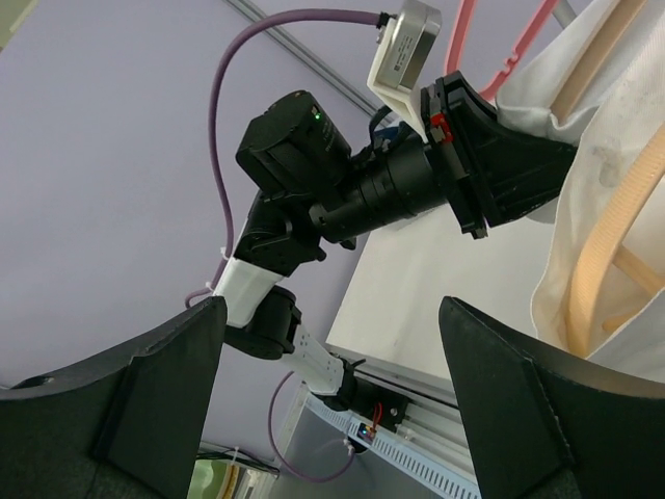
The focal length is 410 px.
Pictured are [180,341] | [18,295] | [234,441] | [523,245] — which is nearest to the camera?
[180,341]

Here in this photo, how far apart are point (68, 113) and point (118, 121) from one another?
0.311ft

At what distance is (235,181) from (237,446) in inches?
25.68

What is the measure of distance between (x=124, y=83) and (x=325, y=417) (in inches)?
34.69

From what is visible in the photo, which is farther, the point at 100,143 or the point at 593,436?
the point at 100,143

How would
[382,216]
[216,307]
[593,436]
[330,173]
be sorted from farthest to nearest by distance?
[382,216] → [330,173] → [216,307] → [593,436]

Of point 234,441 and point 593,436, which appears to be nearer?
point 593,436

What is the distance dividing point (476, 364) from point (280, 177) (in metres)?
0.208

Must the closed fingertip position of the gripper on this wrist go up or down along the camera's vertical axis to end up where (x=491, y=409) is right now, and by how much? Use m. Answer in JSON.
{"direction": "down", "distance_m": 0.020}

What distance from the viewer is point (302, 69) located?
3.690ft

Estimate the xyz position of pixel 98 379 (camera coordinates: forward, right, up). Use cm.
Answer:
(7.6, -4.5, -2.4)

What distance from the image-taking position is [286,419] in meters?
1.052

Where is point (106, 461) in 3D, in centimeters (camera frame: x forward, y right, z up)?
(7.3, -4.2, -3.8)

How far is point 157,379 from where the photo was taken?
94 millimetres

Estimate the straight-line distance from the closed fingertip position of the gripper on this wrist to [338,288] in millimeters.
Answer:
1021

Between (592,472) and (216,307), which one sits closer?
(592,472)

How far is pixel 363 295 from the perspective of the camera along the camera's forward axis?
3.482 feet

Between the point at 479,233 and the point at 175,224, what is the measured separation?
31.94 inches

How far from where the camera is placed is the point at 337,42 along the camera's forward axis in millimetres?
1037

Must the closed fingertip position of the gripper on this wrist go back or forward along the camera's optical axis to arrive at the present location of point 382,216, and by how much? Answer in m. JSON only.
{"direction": "forward", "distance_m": 0.154}

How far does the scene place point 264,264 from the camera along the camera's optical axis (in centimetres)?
36.5

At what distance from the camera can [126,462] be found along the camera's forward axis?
0.080 m

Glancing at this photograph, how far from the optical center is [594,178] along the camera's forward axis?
213 mm

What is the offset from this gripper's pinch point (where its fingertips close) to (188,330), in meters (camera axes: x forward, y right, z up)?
(-0.036, -0.039, -0.002)

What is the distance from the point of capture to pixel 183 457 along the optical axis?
0.357ft

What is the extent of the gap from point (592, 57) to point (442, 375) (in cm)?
58.5

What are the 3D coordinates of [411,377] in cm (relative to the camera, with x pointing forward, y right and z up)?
(78.5, 14.6, -23.9)
